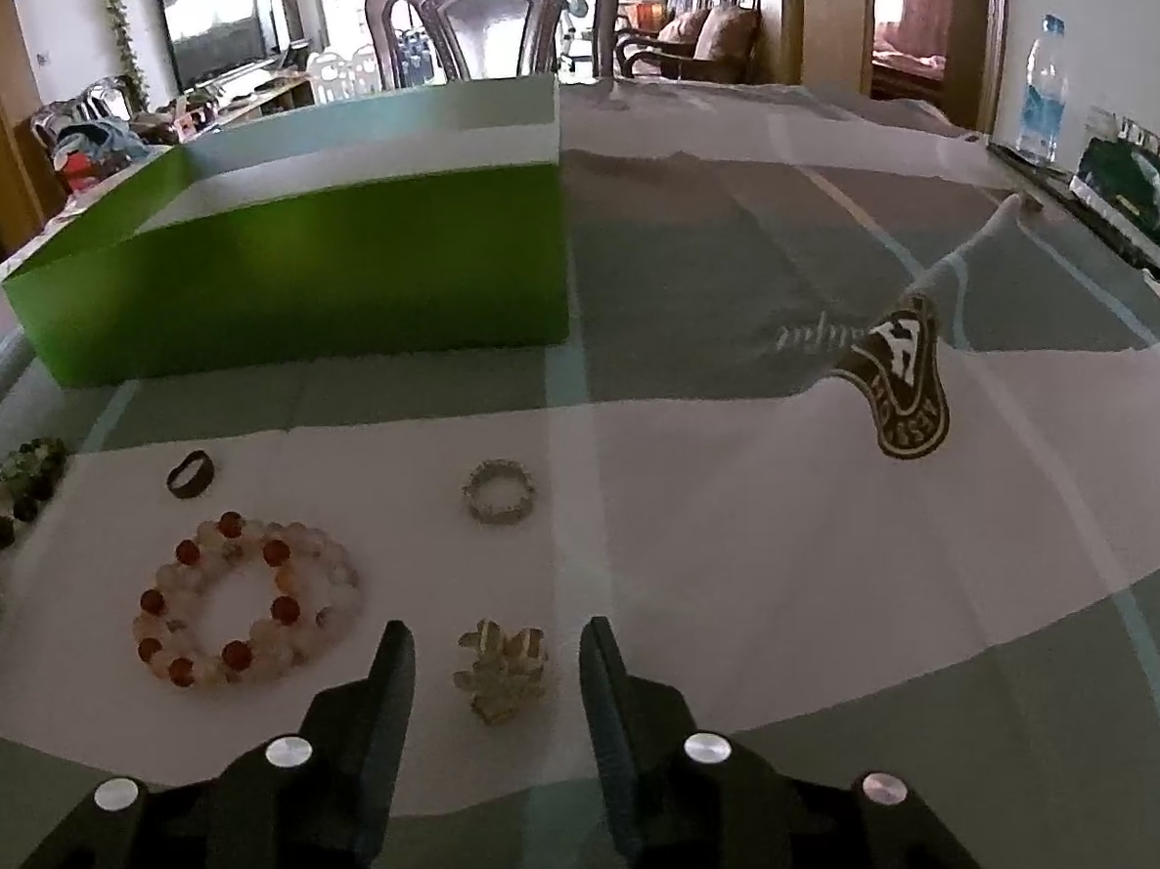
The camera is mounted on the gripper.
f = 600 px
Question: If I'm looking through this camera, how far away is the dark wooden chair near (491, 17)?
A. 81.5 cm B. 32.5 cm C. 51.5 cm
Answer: A

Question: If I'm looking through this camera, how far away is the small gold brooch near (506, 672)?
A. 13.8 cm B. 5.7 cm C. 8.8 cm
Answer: A

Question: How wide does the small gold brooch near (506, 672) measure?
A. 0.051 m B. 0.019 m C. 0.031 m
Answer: B

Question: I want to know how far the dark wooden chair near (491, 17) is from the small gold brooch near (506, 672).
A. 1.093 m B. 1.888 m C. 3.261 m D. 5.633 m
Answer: A

